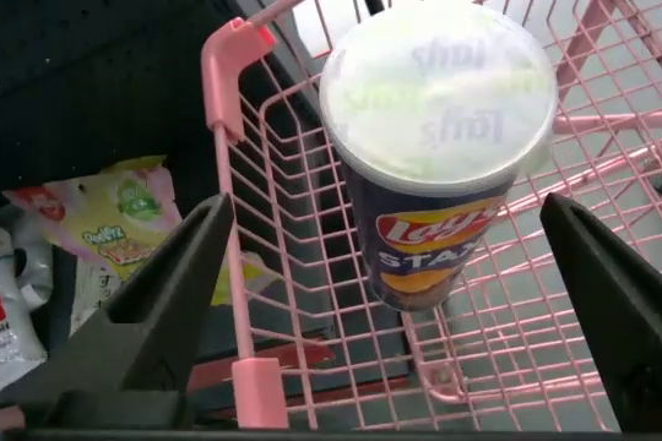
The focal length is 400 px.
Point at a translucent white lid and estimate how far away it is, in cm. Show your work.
Pixel: (438, 85)
Opposite edges: (320, 99), (555, 99)
Size in pixels = 555 - 320 = 235 px
Real size ≈ 6.6 cm
Distance = focal length × real size / size in pixels = 400 × 6.6 / 235 = 11.2 cm
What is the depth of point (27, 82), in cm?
41.5
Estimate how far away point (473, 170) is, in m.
0.107
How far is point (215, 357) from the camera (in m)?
0.438
